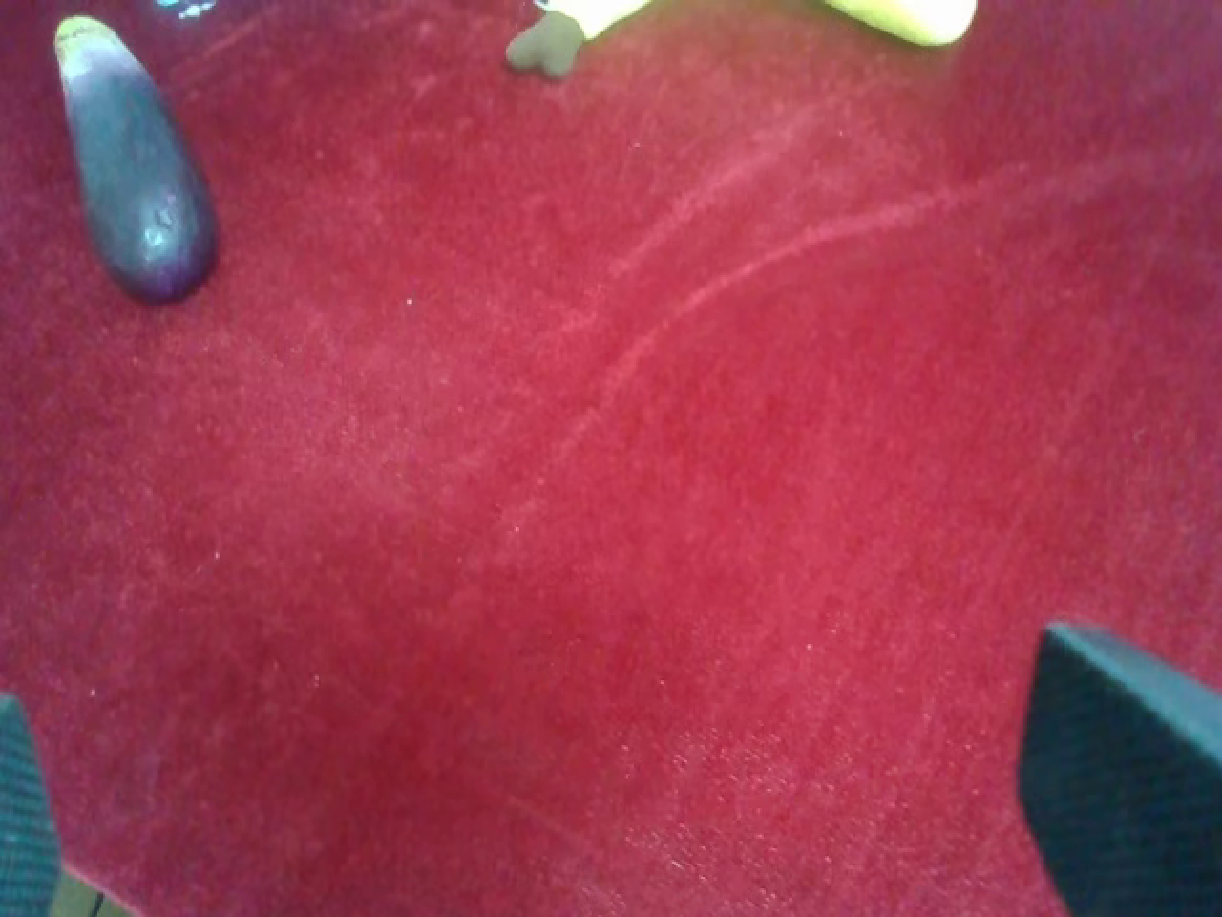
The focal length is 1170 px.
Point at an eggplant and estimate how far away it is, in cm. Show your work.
Pixel: (130, 180)
Edges: (79, 173), (182, 139)
Apparent span = √((182 − 79)² + (173 − 139)²) = 108 px
True span ≈ 3.7 cm
Depth = focal length × true span ÷ apparent span = 1170 × 3.7 ÷ 108 = 40.1 cm
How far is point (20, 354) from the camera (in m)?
0.430
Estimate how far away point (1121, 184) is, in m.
0.451
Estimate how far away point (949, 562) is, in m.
0.378
